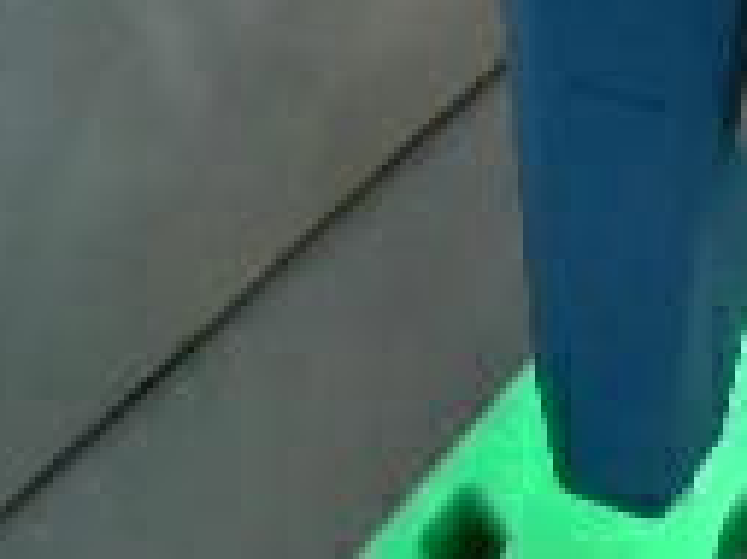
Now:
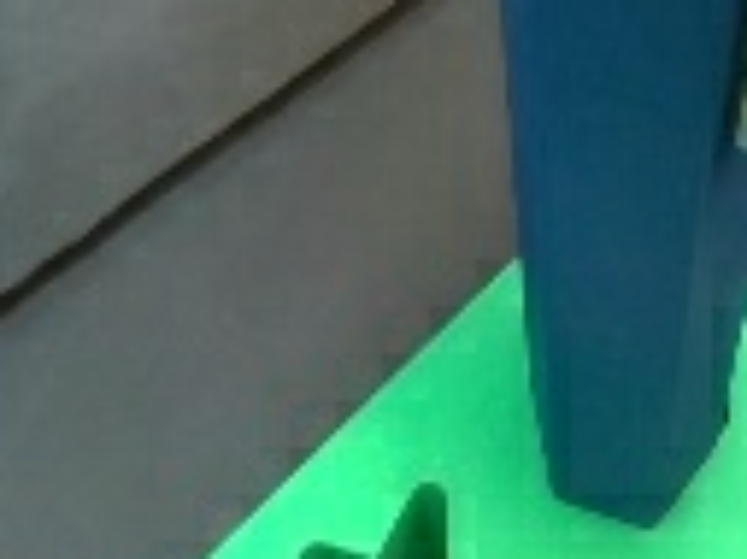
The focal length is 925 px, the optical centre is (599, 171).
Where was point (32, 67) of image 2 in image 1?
[333, 68]
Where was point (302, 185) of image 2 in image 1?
[513, 144]
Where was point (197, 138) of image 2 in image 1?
[435, 113]
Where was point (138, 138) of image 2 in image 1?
[399, 115]
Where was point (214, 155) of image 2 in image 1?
[445, 126]
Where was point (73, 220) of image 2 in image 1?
[360, 175]
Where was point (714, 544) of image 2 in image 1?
out of view
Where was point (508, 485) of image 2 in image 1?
hidden
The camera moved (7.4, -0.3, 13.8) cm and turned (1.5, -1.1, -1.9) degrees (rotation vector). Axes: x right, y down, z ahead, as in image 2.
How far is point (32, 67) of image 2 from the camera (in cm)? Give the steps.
Match in image 1: (333, 68)
Lens distortion: small, but non-square pixels can throw off triangulation
Depth ≈ 31.1 cm
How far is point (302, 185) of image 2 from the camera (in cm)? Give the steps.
Match in image 1: (513, 144)
Lens distortion: small
Without the rotation = (513, 144) rotated by (-1.5, 1.1, 1.9) degrees = (531, 166)
Disparity in x = 531 - 302 = 229 px
Pixels from centre = 531 - 599 = -68 px
Depth = (focal length · move right - pixels from centre · move ahead) / disparity = (925 · 7.4 - (-68) · 13.8) / 229 = (6845 - (-938.4)) / 229 = 7783.4 / 229 = 34.0 cm
